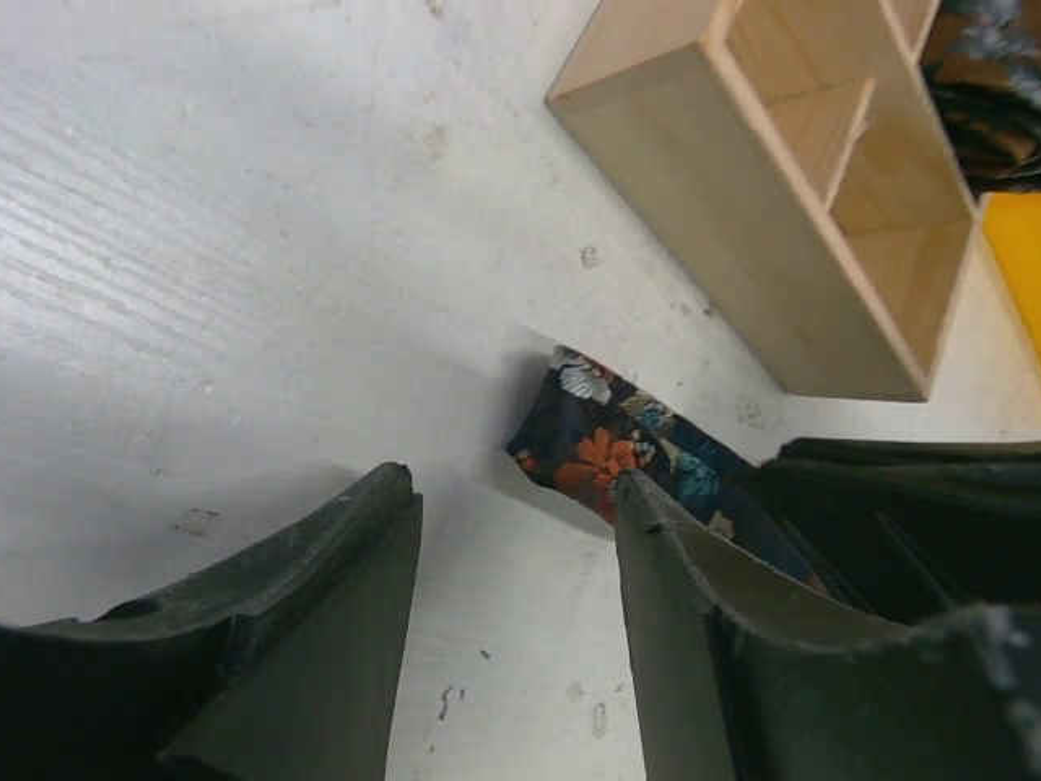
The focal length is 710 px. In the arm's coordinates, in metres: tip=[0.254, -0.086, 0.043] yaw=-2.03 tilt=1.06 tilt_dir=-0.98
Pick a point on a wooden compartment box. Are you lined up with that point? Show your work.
Wooden compartment box: pixel (744, 106)
Where the gripper would land if lowered straight down: (421, 463)
Gap right in the image ≈ 0.053 m
Gap up in the image ≈ 0.087 m
Image right, in the arm's axes = (cos(yaw), sin(yaw)) = (cos(-2.03), sin(-2.03)) = (-0.443, -0.896)
Image up, in the arm's axes = (-sin(yaw), cos(yaw)) = (0.896, -0.443)
Move = gap right * image right + gap up * image up = 0.053 * (-0.443, -0.896) + 0.087 * (0.896, -0.443) = (0.054, -0.086) m
Target = tip + move = (0.254, -0.086) + (0.054, -0.086) = (0.308, -0.172) m
Length of the move = sqrt(0.054^2 + (-0.086)^2) = 0.102 m
Lined up (within 0.02 m)? 0.102 >= 0.02, so no
